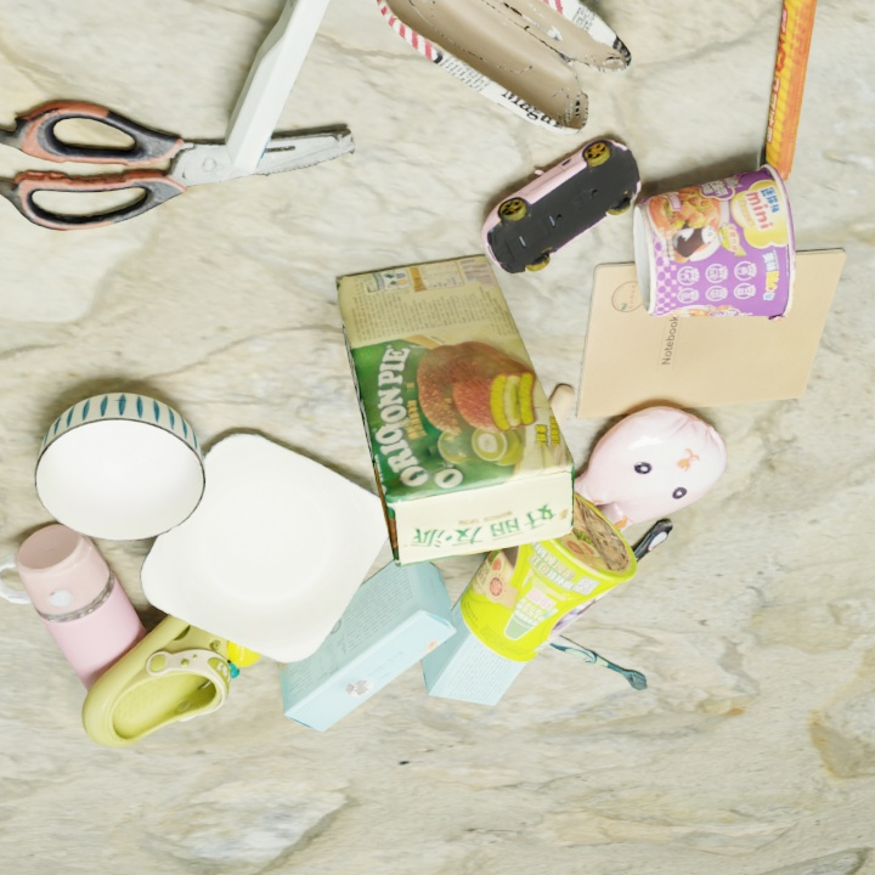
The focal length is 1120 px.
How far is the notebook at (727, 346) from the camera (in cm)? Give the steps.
Edge pixels: (584, 339), (825, 324)
True size ≈ 19.6 cm
Apparent size = √((825 − 584)² + (339 − 324)²) = 241 px
Depth = focal length × true size / apparent size = 1120 × 19.6 / 241 = 91.1 cm
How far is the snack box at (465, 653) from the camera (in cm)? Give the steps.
Edge pixels: (515, 549), (429, 695)
True size ≈ 15.9 cm
Apparent size = √((515 − 429)² + (695 − 549)²) = 169 px
Depth = focal length × true size / apparent size = 1120 × 15.9 / 169 = 105.4 cm
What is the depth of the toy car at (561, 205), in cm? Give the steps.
Edge pixels: (489, 256), (635, 158)
True size ≈ 12.4 cm
Apparent size = √((635 − 489)² + (256 − 158)²) = 176 px
Depth = focal length × true size / apparent size = 1120 × 12.4 / 176 = 78.9 cm
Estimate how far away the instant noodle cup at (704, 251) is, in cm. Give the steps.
Edge pixels: (633, 239), (794, 239)
True size ≈ 11.5 cm
Apparent size = 794 − 633 = 161 px
Depth = focal length × true size / apparent size = 1120 × 11.5 / 161 = 80.0 cm
